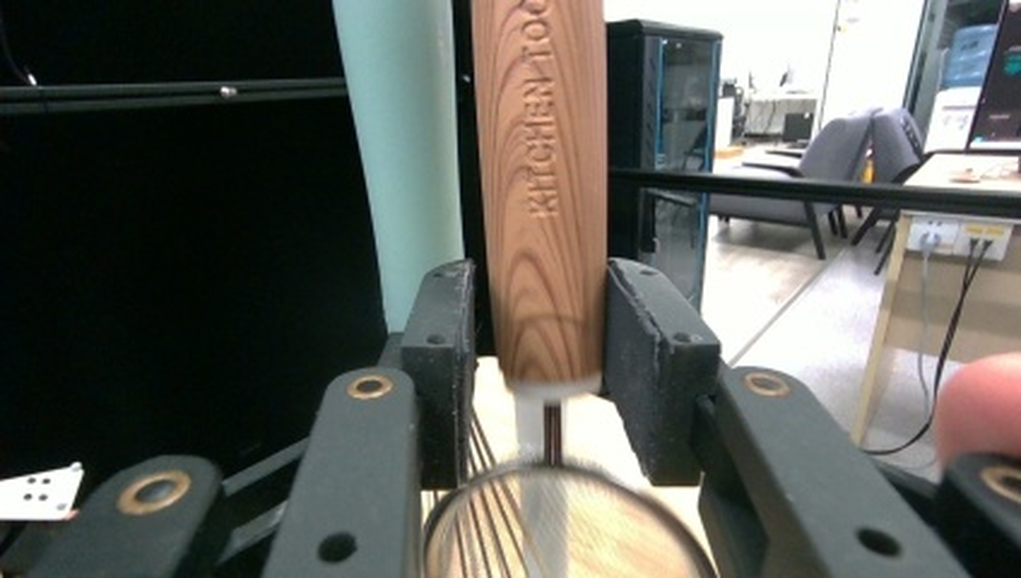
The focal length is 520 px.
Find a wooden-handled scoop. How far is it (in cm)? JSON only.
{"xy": [540, 37], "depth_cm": 8.9}
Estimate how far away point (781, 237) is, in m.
3.166
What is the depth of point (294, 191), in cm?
110.7
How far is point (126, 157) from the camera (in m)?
0.883
